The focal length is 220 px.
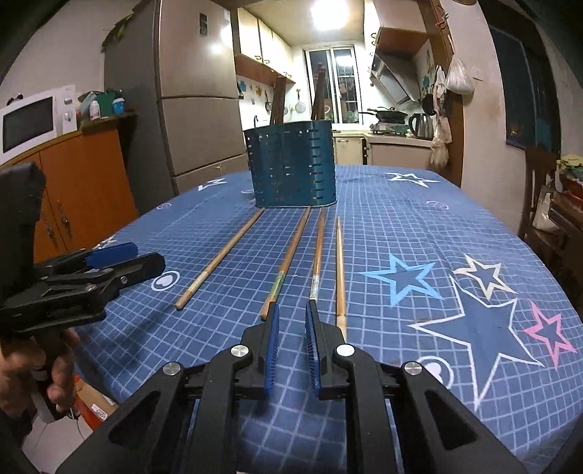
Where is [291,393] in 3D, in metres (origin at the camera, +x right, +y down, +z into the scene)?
(0.000, 0.079, 0.105)

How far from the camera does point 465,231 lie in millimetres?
232

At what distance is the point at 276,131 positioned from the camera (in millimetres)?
308

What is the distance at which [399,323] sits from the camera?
13.6cm

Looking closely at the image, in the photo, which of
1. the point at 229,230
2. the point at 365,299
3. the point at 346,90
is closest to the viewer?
the point at 365,299

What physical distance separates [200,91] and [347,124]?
2.74 m

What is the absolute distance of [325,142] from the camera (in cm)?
31.2

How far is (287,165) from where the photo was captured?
334 millimetres

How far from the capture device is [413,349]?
0.379 feet

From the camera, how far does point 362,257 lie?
215 millimetres

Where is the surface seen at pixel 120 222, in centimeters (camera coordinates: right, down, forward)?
(-75.1, -11.2, 78.1)

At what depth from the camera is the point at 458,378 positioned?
0.286ft

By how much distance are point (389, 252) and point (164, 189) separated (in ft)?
3.11

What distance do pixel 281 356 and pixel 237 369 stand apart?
0.06 m

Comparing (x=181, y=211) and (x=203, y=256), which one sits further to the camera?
(x=181, y=211)

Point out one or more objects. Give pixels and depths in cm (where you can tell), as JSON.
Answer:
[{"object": "microwave", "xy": [28, 123]}, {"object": "teal slotted utensil holder", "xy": [291, 168], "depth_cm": 33.4}, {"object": "fridge", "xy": [200, 109], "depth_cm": 82.5}]

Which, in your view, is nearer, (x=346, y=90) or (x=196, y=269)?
(x=196, y=269)

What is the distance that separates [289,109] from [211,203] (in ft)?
10.40
